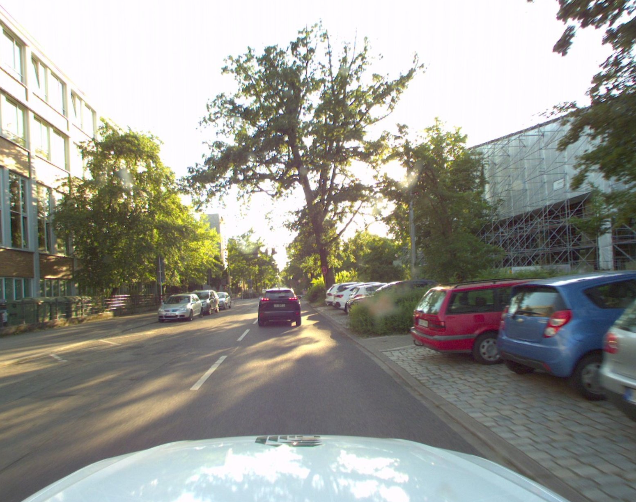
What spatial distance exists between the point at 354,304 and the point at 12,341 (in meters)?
12.6

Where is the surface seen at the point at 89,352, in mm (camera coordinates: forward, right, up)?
(10618, -6539, -2840)

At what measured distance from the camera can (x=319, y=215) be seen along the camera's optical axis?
25858 millimetres

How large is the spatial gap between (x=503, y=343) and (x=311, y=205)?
2485 cm

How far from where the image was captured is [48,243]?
2508cm

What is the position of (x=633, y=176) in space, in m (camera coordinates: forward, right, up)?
(10.68, 7.64, 1.73)

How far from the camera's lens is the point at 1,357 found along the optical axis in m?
9.80

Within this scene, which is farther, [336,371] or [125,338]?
[125,338]

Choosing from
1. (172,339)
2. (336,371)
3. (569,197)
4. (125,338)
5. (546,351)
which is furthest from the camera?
(569,197)

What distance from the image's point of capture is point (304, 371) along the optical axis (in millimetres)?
7035

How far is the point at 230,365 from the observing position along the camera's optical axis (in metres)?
7.67

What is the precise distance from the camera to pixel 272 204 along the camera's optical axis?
106 ft

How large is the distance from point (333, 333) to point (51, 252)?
2183cm

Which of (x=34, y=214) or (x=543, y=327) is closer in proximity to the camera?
(x=543, y=327)

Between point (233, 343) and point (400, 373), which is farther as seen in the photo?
point (233, 343)

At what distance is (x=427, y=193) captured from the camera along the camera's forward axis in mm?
18315

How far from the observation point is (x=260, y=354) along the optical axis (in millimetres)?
9087

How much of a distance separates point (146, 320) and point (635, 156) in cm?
2085

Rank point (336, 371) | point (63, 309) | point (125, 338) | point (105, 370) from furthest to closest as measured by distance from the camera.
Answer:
point (63, 309)
point (125, 338)
point (105, 370)
point (336, 371)

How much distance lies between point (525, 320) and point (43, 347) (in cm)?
1323

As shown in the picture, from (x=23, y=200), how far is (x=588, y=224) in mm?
31078

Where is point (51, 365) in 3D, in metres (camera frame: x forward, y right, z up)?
(8.63, -6.27, -2.64)

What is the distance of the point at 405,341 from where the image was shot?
34.4ft
